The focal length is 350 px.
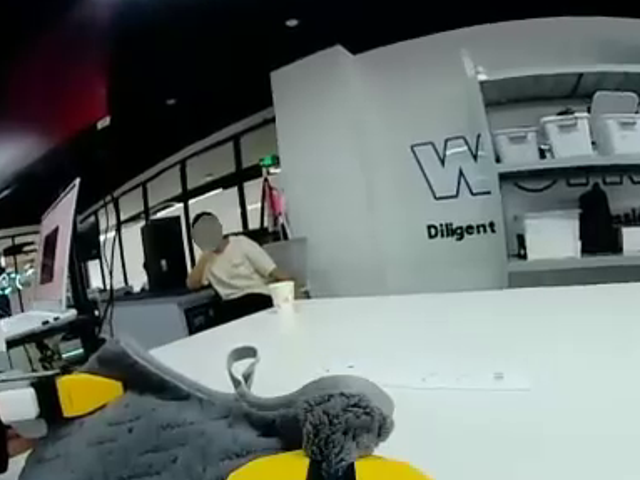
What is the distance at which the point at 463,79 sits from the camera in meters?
2.36

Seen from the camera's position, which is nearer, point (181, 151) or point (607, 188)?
point (607, 188)

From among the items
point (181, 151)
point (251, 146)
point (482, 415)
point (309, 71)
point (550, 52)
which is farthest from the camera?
point (181, 151)

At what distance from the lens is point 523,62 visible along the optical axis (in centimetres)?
211.4

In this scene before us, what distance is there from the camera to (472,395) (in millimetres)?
320

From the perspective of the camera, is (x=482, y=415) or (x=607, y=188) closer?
(x=482, y=415)

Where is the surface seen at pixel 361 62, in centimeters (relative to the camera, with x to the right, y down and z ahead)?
(34.5, -151.8, 272.4)

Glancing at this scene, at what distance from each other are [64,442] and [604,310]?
0.78 metres

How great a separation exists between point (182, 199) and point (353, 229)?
2.79 meters

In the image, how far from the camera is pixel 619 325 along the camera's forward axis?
40.6cm

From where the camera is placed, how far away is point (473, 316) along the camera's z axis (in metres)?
0.64

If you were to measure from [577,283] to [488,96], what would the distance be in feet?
4.52

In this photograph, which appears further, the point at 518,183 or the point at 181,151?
the point at 181,151

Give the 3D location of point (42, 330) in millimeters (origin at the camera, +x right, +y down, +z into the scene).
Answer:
(-470, 132, 446)

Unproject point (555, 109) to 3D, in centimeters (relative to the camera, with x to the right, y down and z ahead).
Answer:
(163.4, -98.8, 197.1)

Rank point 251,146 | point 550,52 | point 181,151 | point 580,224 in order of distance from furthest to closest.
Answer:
point 181,151 > point 251,146 > point 550,52 > point 580,224

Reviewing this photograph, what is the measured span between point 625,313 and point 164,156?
5221 millimetres

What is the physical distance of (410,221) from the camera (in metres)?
2.64

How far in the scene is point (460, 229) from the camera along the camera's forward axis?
247.4 centimetres

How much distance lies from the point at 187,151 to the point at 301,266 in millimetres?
2927

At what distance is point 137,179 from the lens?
5.05 metres

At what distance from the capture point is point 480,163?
2.37 m

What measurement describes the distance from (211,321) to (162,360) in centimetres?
166.2
